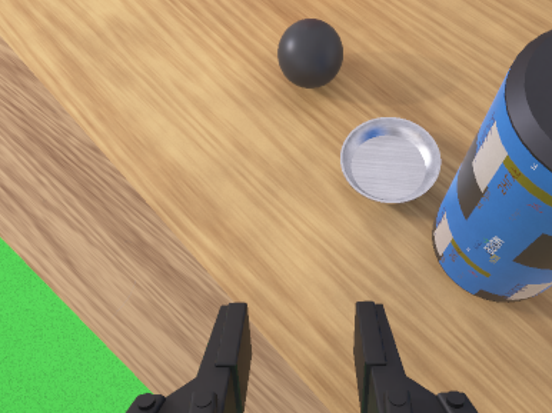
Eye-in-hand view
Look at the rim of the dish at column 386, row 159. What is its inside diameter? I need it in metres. 0.05 m
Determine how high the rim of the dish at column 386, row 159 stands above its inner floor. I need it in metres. 0.01 m
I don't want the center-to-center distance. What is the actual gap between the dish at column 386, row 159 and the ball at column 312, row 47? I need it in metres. 0.03 m
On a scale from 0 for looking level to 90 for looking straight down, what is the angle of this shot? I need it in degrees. 64 degrees
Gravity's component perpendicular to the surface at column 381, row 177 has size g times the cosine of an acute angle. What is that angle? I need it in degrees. 0 degrees
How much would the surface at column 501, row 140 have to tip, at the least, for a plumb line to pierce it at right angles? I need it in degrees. 90 degrees
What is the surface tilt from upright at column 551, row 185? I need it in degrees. 0 degrees
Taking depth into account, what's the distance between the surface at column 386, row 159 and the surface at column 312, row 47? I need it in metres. 0.08 m
